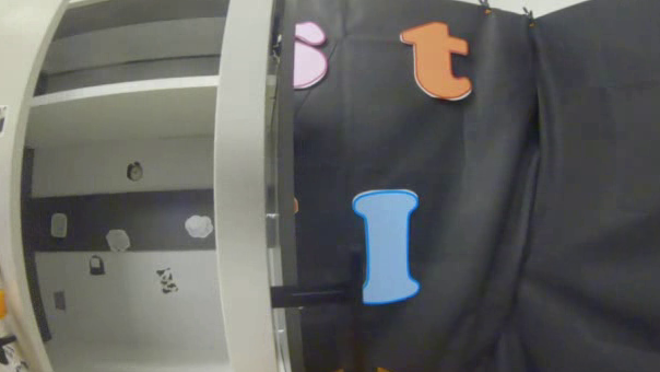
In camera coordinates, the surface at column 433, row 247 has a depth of 76.4 cm.
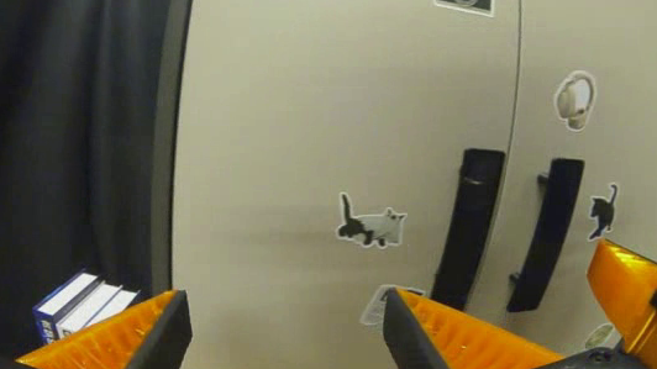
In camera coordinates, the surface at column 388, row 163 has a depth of 28.0 cm.
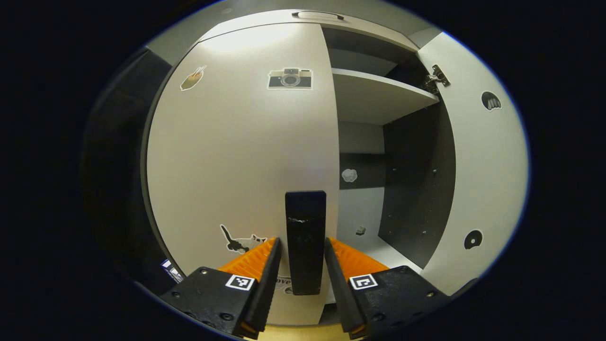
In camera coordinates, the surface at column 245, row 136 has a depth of 13.5 cm.
